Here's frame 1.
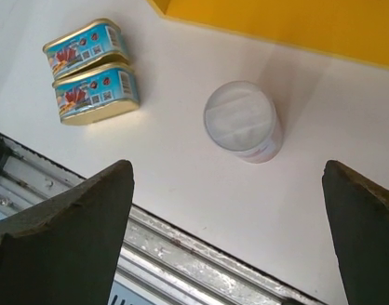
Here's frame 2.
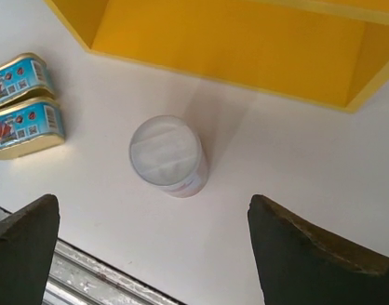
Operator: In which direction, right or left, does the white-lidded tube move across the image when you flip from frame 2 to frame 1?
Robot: right
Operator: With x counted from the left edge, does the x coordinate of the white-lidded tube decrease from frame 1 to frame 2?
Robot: yes
